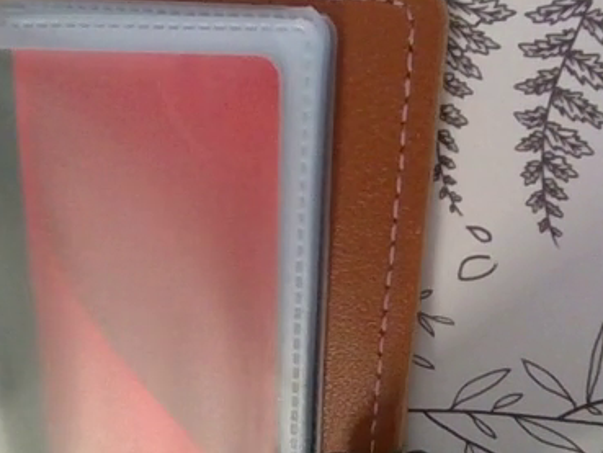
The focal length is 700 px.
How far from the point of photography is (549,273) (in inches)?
3.21

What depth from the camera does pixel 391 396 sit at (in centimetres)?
9.1

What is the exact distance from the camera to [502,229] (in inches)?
3.29

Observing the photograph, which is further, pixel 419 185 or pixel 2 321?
pixel 2 321

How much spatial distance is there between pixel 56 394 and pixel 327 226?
52 millimetres

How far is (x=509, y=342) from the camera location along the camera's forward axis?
0.085m

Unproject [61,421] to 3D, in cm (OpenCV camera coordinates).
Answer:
(-3.6, 3.0, 11.1)

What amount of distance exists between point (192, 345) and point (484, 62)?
0.178 ft

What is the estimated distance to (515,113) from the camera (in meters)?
0.081

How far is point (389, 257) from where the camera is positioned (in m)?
0.088

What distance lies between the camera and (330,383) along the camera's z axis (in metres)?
0.094

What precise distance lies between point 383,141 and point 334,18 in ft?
0.053

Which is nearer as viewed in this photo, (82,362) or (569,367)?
(569,367)

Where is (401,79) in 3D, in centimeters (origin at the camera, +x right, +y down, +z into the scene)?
(1.2, -1.8, 8.4)

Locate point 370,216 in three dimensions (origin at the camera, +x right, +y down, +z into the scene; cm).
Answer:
(0.9, -0.1, 8.8)

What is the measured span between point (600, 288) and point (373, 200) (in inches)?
1.15

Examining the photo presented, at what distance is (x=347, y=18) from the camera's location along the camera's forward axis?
86 millimetres

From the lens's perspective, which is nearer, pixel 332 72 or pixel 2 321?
pixel 332 72

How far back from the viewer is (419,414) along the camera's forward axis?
0.304ft
